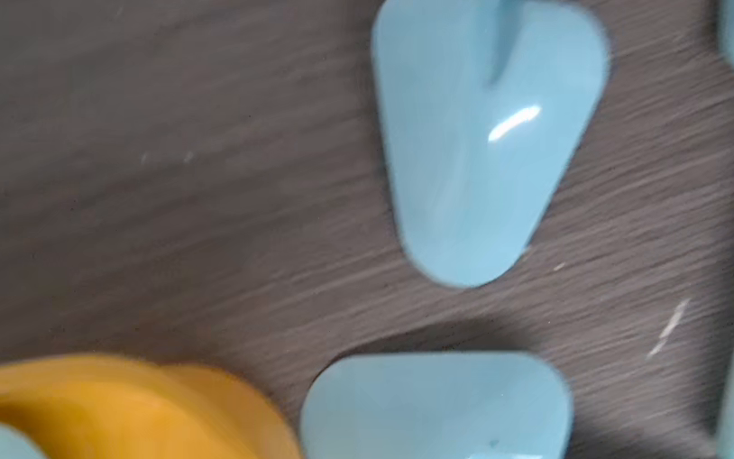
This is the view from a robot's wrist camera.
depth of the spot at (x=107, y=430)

8.4 inches

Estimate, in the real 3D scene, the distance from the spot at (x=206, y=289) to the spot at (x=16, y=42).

3.9 inches

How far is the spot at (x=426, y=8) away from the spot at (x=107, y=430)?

6.5 inches

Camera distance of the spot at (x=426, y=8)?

7.2 inches

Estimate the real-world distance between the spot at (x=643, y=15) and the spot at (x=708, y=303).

3.8 inches

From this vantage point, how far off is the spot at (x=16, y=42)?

9.1 inches

